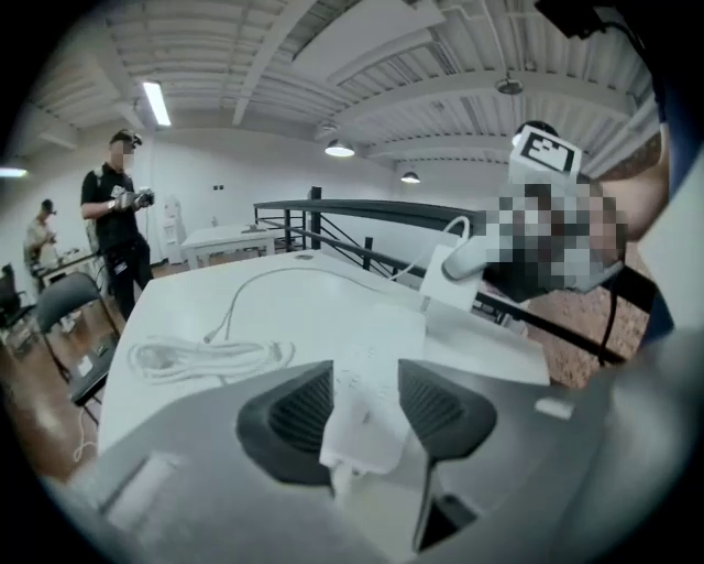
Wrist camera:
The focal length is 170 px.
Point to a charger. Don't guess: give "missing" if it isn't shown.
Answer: (449, 283)
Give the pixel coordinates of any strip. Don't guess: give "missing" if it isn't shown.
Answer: (378, 358)
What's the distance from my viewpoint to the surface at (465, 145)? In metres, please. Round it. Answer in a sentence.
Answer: In camera coordinates, the surface at (465, 145) has a depth of 2.5 m.
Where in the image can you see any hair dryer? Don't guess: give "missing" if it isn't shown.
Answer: missing
